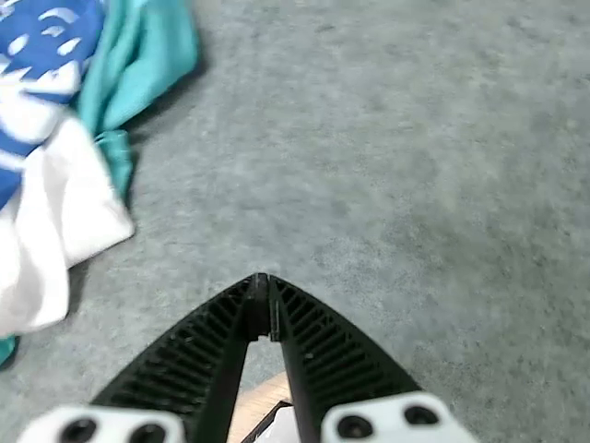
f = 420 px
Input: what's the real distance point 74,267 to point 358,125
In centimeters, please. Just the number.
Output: 20
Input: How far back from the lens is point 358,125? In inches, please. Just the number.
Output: 10
